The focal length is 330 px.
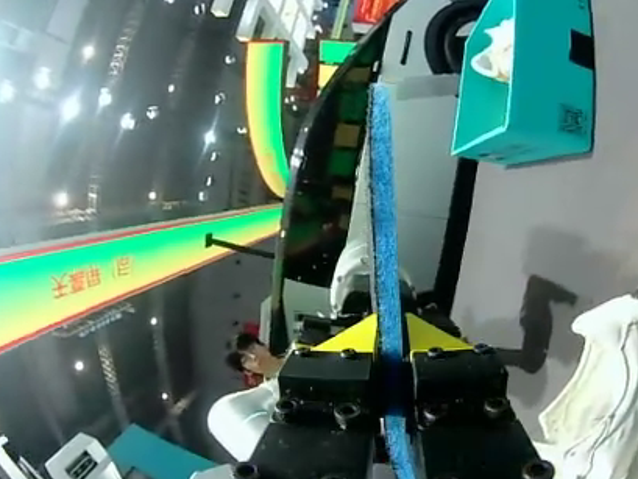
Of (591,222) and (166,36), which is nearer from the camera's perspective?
(591,222)

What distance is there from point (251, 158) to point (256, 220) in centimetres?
126.7

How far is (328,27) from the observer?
6047mm

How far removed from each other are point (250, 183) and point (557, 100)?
6.632 metres

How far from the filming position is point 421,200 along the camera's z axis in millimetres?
2585

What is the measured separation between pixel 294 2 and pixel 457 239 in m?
6.412

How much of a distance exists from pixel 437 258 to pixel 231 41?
229.84 inches

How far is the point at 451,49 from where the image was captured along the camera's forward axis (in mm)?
2308

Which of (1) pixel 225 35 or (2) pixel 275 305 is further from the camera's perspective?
(1) pixel 225 35

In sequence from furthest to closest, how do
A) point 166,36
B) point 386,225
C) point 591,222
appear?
1. point 166,36
2. point 591,222
3. point 386,225

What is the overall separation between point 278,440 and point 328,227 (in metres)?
2.800

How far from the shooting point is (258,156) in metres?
6.285

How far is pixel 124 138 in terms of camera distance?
174.34 inches

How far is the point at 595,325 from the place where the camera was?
0.558ft

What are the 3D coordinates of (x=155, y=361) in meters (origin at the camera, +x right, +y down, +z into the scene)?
(-3.332, 2.440, 5.692)

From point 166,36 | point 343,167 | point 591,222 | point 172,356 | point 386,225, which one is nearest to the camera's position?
point 386,225

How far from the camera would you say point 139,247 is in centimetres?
521.9

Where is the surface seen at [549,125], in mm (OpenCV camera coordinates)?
(296, -144, 333)

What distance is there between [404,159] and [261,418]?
7.775ft

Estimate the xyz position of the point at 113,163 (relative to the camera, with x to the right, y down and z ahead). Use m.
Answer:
(-3.304, -1.034, 4.376)

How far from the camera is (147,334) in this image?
5.538 metres

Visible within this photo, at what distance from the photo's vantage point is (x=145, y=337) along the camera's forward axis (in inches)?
216.20

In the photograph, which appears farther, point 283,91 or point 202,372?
point 202,372
